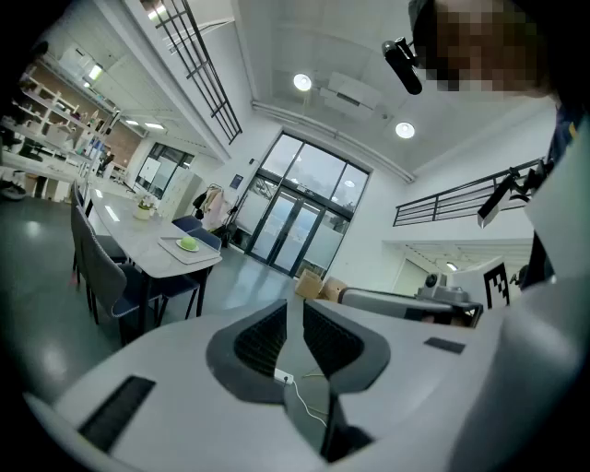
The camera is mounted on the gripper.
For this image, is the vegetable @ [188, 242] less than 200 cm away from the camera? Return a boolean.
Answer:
True
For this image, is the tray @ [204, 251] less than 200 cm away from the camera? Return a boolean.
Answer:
True
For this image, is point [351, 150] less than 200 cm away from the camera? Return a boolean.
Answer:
False
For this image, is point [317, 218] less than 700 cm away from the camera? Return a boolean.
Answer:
True
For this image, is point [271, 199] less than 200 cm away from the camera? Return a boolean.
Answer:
False
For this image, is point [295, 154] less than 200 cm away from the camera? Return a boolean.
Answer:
False
